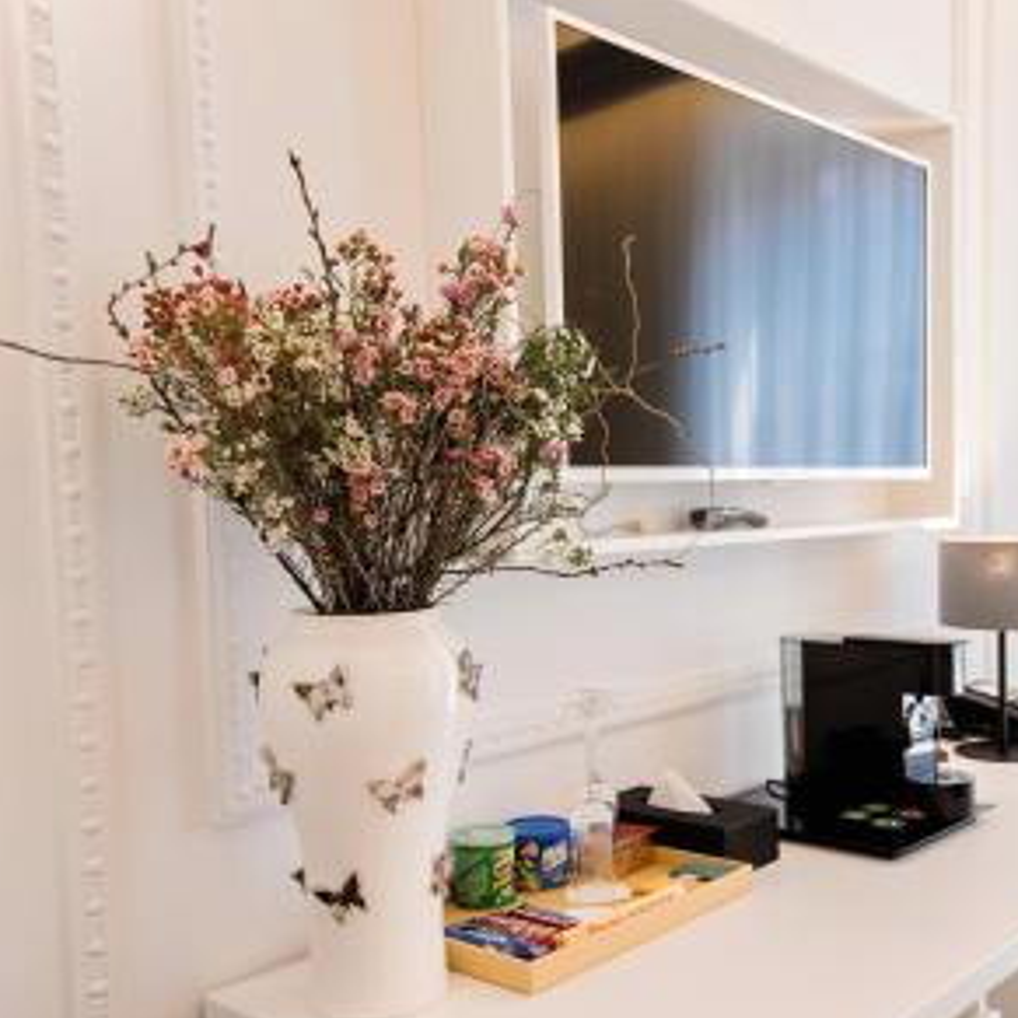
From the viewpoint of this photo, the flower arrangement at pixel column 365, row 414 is 55.1 in away.
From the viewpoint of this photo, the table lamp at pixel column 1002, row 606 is 94.7 in away.
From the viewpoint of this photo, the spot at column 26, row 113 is 57.2 in away.
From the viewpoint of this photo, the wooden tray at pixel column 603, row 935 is 63.5 in away.
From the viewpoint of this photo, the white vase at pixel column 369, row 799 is 55.9 in away.
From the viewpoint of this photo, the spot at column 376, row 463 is 54.5 in away.
